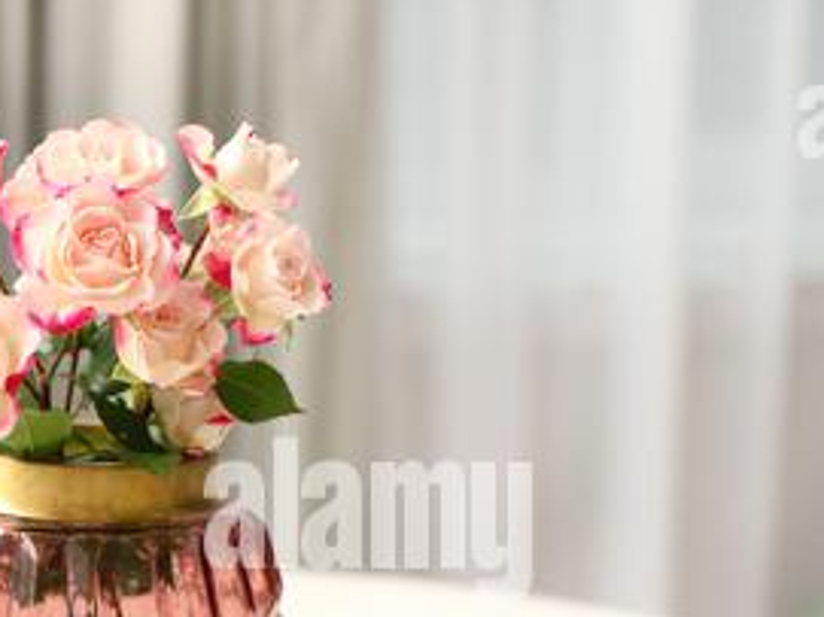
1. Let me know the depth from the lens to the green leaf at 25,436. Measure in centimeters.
Depth: 113.3cm.
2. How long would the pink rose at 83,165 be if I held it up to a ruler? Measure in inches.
close to 2.1in
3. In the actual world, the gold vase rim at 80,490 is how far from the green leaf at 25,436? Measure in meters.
~0.025m
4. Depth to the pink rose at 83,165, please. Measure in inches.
Looks like 44.5in.
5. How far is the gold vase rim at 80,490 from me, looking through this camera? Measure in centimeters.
Roughly 113.7cm from the viewpoint.
